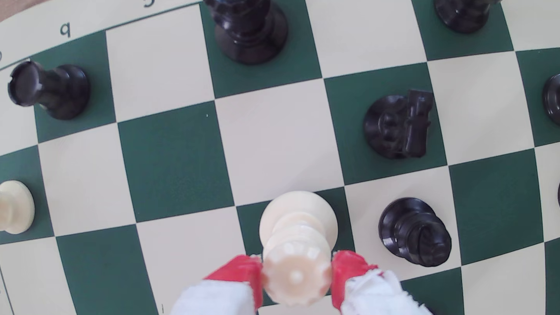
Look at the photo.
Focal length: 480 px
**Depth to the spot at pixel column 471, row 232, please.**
156 millimeters.

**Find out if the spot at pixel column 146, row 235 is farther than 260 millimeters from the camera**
Nope.

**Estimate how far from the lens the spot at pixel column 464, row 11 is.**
141 millimeters.

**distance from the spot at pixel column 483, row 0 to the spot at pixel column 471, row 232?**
81 millimeters.

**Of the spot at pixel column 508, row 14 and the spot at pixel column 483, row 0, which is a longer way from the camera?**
The spot at pixel column 508, row 14.

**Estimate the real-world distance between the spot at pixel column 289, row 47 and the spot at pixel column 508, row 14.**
84 millimeters.

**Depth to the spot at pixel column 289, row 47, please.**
158 millimeters.

